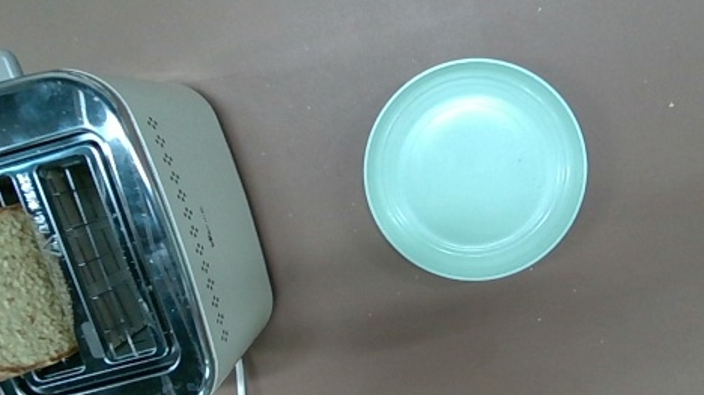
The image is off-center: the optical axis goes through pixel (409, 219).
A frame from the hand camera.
I need the 3D location of the toaster in the camera's coordinate frame (x right, y down, z forward). What is it in mm? Answer: [-151, 7, 424]
